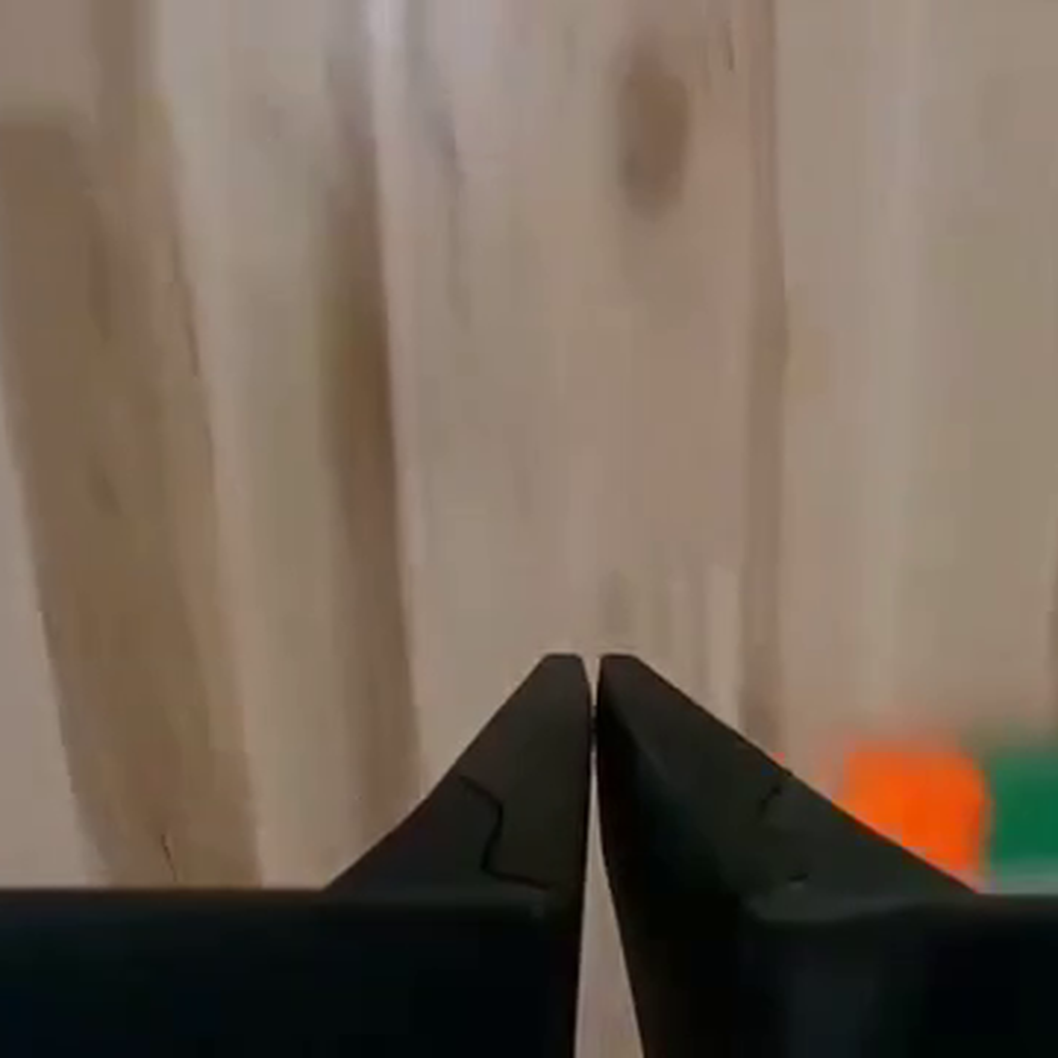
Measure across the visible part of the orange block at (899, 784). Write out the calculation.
Real size ≈ 4.1 cm
Opposite edges: (848, 759), (985, 827)
Apparent size = sqrt((985 - 848)^2 + (827 - 759)^2) = 153 px
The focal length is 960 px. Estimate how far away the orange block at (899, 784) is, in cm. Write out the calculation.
Depth = focal length * real size / apparent size = 960 * 4.1 / 153 = 25.7 cm
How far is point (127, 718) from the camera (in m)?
0.235
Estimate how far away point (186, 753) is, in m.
0.239
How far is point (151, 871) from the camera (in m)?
0.245
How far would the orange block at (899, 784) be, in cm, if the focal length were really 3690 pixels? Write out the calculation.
Depth = focal length * real size / apparent size = 3690 * 4.1 / 153 = 98.9 cm
